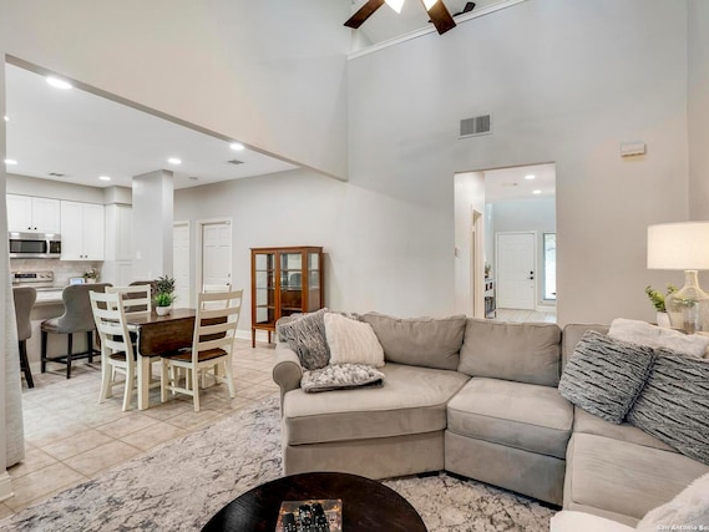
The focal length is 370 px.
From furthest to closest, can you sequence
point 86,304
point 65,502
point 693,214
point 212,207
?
point 212,207
point 86,304
point 693,214
point 65,502

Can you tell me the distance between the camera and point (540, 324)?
96.8 inches

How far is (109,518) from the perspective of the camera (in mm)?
1812

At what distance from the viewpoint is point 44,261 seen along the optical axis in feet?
20.4

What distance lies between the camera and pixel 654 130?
10.6 ft

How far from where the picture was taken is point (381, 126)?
4.65 metres

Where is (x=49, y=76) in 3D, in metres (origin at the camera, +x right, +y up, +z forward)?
(-1.74, 1.08, 2.15)

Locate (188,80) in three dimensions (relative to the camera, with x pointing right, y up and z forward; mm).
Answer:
(-1254, 1410, 2829)

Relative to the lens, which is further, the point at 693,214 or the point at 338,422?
the point at 693,214

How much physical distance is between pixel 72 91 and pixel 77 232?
14.2 ft

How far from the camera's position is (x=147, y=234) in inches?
216

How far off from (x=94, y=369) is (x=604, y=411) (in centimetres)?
498

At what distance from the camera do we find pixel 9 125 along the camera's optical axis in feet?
12.2

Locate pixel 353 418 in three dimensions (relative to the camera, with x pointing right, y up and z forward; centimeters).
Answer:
(0, -82, 198)

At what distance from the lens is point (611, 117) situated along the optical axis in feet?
11.1

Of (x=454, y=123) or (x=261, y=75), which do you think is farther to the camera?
(x=454, y=123)

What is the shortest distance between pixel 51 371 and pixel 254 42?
417cm

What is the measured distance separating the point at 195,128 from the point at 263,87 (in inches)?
37.8

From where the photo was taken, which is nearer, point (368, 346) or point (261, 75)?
point (368, 346)

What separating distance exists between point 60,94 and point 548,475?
4314mm

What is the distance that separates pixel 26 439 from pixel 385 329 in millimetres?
2646

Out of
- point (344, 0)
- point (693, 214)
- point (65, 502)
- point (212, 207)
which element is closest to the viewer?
point (65, 502)

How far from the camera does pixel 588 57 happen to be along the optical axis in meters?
3.47
